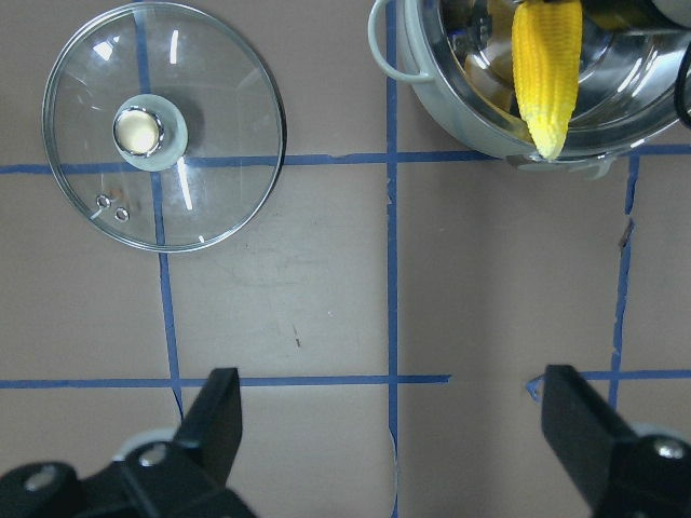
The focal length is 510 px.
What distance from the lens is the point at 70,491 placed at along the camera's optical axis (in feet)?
0.304

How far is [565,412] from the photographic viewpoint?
5.08 inches

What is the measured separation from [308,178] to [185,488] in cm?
44.1

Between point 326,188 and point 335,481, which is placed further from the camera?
point 335,481

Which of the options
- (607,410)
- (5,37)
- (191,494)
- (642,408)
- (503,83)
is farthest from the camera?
(642,408)

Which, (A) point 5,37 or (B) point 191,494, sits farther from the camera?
(A) point 5,37

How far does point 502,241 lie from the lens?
1.706ft

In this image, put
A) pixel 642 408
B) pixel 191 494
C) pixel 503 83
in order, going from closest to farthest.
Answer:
pixel 191 494 → pixel 503 83 → pixel 642 408

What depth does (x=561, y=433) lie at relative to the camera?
132 millimetres

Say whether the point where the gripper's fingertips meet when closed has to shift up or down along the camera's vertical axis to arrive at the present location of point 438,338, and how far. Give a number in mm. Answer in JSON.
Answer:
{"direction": "down", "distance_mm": 49}

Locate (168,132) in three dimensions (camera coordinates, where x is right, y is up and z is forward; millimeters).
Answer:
(-168, 113, 457)

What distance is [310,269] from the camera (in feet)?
1.740

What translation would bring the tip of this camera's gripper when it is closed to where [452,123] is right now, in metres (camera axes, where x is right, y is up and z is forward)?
(0.068, 0.147, 0.249)

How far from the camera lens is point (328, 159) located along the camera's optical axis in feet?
1.661

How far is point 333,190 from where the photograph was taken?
51.3 centimetres

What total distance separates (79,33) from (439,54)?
35.4cm

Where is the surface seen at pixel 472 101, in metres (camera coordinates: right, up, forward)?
(0.084, 0.111, 0.362)

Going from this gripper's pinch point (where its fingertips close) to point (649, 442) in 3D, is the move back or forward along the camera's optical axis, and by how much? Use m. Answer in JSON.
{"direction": "back", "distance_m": 0.057}

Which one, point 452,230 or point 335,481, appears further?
point 335,481

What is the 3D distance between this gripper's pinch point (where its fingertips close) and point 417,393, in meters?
0.417

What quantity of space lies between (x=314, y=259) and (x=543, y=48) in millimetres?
294

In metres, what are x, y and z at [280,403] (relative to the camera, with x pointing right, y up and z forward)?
(-0.083, -0.162, 0.562)

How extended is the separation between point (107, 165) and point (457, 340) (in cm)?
40.5

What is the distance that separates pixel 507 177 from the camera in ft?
1.663

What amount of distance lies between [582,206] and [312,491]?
43.3cm

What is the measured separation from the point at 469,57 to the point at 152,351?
0.437m

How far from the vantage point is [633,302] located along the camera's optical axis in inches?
20.89
